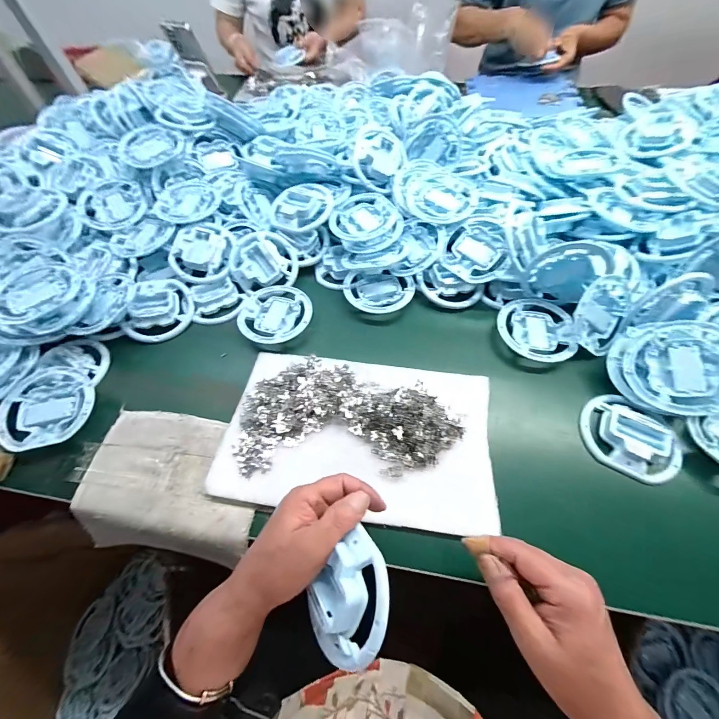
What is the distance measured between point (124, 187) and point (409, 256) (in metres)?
0.52

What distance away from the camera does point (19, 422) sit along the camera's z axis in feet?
1.30

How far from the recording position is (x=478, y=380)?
414 mm

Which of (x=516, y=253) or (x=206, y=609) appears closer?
(x=206, y=609)

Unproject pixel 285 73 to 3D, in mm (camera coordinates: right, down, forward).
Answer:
(-238, -914, 1027)

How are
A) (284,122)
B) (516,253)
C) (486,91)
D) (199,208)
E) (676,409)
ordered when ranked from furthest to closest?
(486,91) → (284,122) → (199,208) → (516,253) → (676,409)

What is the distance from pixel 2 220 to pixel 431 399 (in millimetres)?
704

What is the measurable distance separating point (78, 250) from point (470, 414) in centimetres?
65.5

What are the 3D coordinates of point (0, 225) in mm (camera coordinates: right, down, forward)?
(-555, -207, 497)

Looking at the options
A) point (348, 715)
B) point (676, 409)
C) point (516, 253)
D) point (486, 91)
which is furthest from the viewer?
point (486, 91)

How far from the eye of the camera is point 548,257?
428 mm

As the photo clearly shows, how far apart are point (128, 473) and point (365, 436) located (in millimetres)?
270

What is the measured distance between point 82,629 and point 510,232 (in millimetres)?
1212

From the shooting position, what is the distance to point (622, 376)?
15.57 inches

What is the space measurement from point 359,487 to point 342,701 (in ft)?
0.78

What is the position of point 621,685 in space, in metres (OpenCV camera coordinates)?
(0.172, 0.214, 0.211)

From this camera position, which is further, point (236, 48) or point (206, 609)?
point (236, 48)

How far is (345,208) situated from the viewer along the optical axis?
0.53m

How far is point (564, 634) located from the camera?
0.23m

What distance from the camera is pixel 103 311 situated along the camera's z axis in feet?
1.53

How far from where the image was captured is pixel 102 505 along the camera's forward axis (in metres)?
0.34

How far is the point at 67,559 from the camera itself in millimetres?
615

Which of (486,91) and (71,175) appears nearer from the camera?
(71,175)
